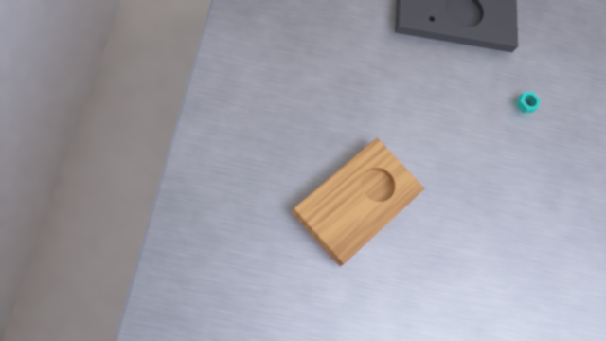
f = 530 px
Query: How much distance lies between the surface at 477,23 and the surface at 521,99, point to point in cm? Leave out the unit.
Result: 6
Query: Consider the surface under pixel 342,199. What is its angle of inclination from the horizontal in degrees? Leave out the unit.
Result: 0
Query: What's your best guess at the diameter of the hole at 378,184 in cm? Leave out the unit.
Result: 2
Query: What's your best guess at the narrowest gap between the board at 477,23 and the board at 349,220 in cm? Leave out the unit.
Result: 8
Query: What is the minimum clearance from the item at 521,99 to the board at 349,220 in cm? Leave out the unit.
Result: 10
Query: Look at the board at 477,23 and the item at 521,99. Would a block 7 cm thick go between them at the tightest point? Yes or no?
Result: No
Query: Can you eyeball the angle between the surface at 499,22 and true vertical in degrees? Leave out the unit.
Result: 90
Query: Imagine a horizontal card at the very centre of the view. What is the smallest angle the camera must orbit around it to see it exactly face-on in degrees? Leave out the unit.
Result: 19
